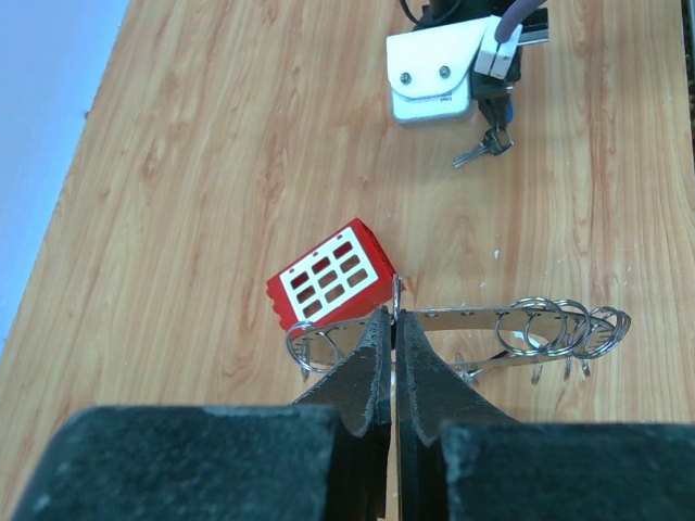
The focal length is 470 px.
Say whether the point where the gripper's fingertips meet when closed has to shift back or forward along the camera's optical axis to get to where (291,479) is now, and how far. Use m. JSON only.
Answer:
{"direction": "back", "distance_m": 0.117}

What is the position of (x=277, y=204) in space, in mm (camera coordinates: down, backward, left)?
(-55, -472, 67)

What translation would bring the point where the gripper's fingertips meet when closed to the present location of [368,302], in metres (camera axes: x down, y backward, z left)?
(0.014, -0.221, -0.002)

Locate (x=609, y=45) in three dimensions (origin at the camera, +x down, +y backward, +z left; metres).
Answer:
(-0.179, -0.366, -0.217)

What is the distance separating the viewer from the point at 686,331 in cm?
27.7

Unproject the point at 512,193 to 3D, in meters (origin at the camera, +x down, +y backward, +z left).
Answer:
(-0.053, -0.363, -0.132)

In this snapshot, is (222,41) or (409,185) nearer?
(409,185)

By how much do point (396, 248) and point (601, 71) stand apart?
0.727ft

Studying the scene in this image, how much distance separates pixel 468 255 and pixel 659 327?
142 mm

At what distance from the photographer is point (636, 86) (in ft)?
1.129

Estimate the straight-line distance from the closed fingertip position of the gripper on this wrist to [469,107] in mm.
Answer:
128

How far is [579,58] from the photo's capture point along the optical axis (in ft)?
1.230

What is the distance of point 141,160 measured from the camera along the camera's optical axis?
59.5 cm

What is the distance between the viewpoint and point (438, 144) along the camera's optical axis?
41.0 centimetres

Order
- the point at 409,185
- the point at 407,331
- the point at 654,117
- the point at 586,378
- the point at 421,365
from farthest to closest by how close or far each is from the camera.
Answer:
the point at 409,185, the point at 654,117, the point at 586,378, the point at 407,331, the point at 421,365

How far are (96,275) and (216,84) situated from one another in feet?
0.855

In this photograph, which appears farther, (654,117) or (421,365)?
(654,117)

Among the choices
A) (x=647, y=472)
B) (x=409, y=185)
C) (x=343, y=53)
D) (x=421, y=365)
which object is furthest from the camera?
(x=343, y=53)

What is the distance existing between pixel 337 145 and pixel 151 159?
0.255 metres

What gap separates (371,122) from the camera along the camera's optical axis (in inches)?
17.82

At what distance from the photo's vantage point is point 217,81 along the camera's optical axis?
58.0cm

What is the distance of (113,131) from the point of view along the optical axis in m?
0.642

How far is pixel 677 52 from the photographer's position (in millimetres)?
338

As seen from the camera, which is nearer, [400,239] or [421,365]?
[421,365]

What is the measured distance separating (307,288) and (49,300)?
37.4 cm

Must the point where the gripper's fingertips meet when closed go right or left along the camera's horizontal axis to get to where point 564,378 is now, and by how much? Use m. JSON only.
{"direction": "right", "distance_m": 0.131}

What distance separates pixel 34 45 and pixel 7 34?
3.0 cm
